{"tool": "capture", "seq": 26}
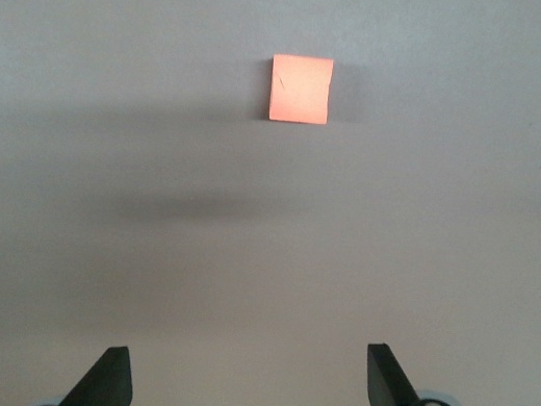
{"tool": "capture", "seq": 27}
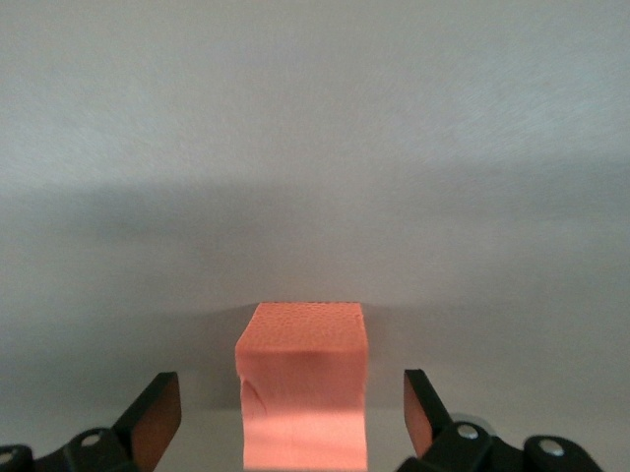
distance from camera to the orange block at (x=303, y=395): 16.6 cm
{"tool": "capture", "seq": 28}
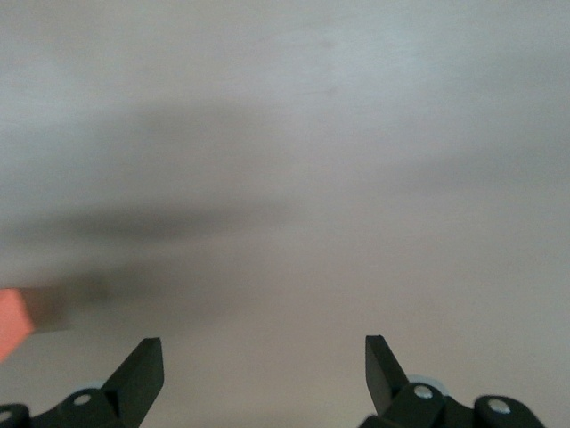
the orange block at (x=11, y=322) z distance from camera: 41.9 cm
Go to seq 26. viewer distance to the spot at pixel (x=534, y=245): 51.2 cm
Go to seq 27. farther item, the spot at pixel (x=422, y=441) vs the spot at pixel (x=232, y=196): The spot at pixel (x=232, y=196)
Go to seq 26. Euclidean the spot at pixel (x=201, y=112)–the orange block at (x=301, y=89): 12.5 cm
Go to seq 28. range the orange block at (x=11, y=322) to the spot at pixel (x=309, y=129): 43.0 cm
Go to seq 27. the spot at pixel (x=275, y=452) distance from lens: 17.0 cm
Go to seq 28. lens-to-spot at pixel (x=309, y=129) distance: 38.7 cm
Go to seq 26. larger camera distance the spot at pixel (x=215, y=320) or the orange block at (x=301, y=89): The spot at pixel (x=215, y=320)
